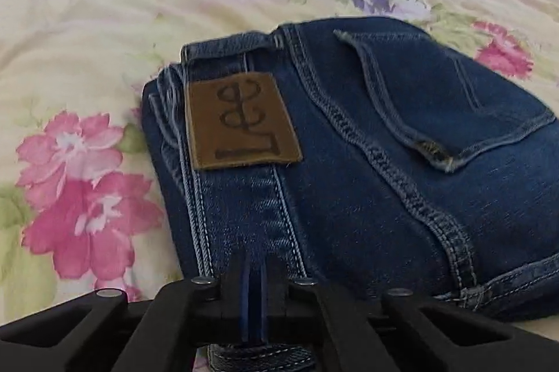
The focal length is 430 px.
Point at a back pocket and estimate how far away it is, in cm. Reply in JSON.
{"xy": [444, 105], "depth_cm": 25.4}
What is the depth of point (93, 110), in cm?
28.2
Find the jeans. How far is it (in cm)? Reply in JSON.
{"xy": [437, 180], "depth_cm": 19.6}
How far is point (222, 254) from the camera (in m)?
0.171
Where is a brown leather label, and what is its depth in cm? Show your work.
Location: (237, 117)
Opposite edges: (187, 128), (288, 114)
Apparent size = sqrt((288 - 187)^2 + (128 - 114)^2) = 102 px
Real size: about 5.4 cm
Distance from the camera = focal length * real size / apparent size = 430 * 5.4 / 102 = 22.8 cm
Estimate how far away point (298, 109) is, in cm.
23.5
